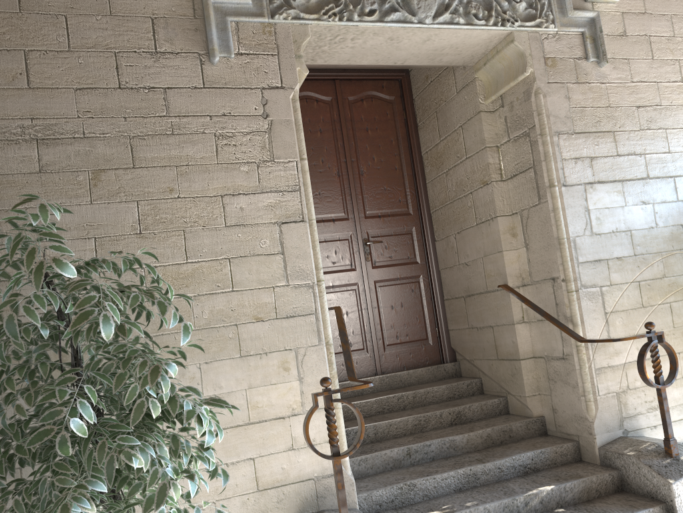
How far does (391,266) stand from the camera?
3992 mm

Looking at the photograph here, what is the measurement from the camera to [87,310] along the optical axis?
1459mm

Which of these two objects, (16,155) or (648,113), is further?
(648,113)

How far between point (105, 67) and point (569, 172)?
226 centimetres

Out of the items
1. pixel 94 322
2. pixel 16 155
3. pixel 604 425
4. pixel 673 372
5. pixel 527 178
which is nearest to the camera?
pixel 94 322

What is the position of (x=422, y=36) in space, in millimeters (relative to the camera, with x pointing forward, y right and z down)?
(2960, 406, -1239)

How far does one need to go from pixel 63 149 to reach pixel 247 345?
106 centimetres

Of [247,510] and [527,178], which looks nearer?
[247,510]

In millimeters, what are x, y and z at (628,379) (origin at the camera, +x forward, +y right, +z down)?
(3030, 1472, 490)

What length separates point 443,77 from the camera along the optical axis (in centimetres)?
374

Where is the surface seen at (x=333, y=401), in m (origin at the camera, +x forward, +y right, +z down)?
(2.19, -0.03, 0.44)

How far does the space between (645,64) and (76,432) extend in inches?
133

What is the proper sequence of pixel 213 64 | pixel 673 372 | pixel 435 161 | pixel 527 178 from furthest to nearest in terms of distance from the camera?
pixel 435 161 > pixel 527 178 > pixel 673 372 > pixel 213 64

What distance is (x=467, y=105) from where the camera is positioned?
351 centimetres

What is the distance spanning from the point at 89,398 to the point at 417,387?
8.29 ft

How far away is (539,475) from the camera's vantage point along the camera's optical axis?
113 inches

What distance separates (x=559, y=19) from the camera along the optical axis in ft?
10.2

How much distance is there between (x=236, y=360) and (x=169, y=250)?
20.6 inches

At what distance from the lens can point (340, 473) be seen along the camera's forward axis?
86.3 inches

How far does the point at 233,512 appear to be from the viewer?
2359 millimetres

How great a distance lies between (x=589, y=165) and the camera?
10.2 ft

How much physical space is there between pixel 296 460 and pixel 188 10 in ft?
6.42
